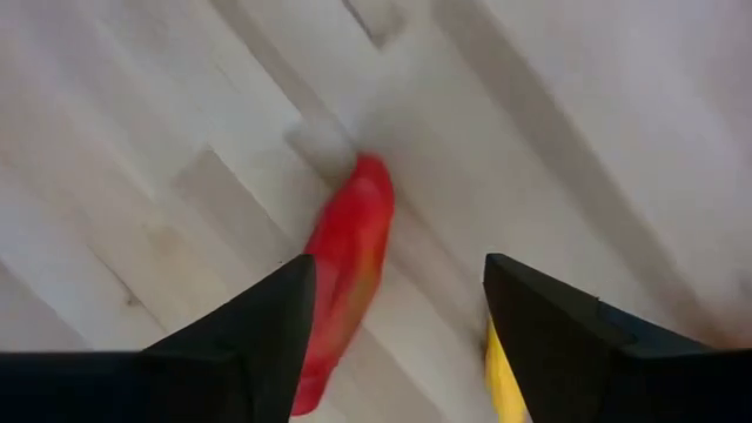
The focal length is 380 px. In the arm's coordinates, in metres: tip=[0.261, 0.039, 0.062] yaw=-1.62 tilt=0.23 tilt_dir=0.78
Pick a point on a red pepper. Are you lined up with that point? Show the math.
Red pepper: pixel (346, 246)
Going straight down, the gripper lands at: (422, 217)
Error right in the image ≈ -0.028 m
Error up in the image ≈ -0.005 m
Image right, in the arm's axes = (cos(yaw), sin(yaw)) = (cos(-1.62), sin(-1.62)) = (-0.049, -0.999)
Image up, in the arm's axes = (-sin(yaw), cos(yaw)) = (0.999, -0.049)
Move = error right × image right + error up × image up = -0.028 × (-0.049, -0.999) + (-0.005) × (0.999, -0.049) = (-0.004, 0.028) m
New position = tip + move = (0.261, 0.039) + (-0.004, 0.028) = (0.257, 0.067) m
Distance to move = √((-0.004)² + 0.028²) = 0.028 m
Lined up (within 0.02 m)? 0.028 ≥ 0.02, so no
